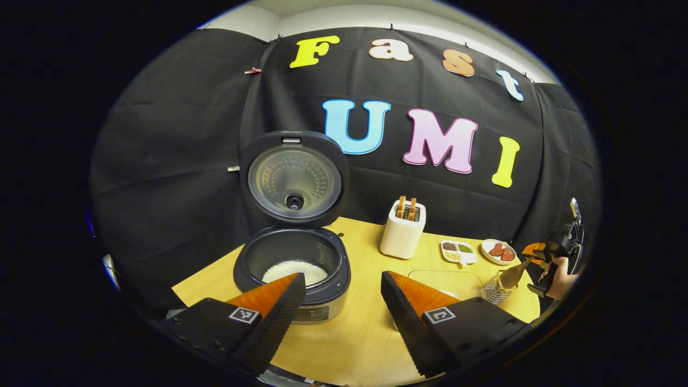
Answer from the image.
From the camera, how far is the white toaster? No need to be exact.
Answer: 50cm
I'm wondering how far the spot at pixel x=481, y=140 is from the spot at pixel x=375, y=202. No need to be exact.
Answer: 64cm
